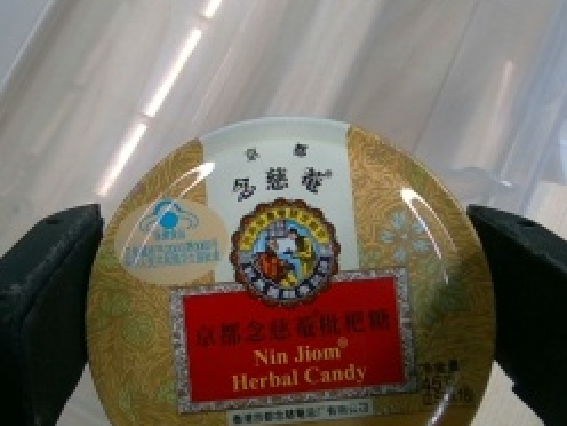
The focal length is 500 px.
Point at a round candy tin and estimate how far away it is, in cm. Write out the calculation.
Location: (289, 312)
Opposite edges: (90, 298), (492, 298)
Apparent size = 492 - 90 = 402 px
True size ≈ 6.5 cm
Depth = focal length · true size / apparent size = 500 · 6.5 / 402 = 8.1 cm
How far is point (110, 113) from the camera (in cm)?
22.7
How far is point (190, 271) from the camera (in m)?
0.079
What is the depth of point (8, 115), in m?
0.226
